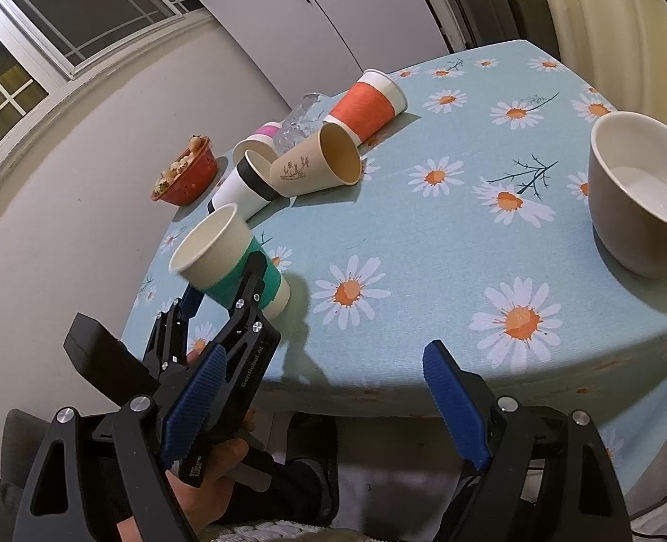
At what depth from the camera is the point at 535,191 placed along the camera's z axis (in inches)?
7.24

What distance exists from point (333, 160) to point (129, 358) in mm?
260

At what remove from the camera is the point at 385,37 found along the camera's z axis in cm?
113.5

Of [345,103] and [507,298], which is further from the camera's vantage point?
[345,103]

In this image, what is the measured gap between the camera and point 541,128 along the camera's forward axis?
20.7 centimetres

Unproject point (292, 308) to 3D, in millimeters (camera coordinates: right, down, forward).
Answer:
(-36, 33, 254)

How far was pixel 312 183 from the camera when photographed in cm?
29.3

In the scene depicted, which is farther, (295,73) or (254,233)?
(295,73)

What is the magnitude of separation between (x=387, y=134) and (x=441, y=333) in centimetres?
25.5

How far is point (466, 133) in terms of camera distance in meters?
0.256

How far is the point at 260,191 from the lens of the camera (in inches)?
13.01

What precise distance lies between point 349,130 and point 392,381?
10.45 inches

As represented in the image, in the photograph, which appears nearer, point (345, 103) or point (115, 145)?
point (345, 103)

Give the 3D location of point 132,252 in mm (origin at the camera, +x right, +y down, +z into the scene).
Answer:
(-594, -55, 711)

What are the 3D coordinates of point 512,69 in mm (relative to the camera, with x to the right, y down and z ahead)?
(253, -278, 274)

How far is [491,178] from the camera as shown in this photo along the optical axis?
8.41 inches

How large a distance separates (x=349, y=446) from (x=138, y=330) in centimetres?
47.7

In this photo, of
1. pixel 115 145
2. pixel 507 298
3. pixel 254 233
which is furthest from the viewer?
pixel 115 145

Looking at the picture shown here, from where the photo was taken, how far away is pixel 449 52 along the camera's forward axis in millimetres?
1139

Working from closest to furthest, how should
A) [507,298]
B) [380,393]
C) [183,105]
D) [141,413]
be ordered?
[141,413] < [507,298] < [380,393] < [183,105]

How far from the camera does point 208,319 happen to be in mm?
311

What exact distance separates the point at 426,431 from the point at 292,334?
42.2 cm

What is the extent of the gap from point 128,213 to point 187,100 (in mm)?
587
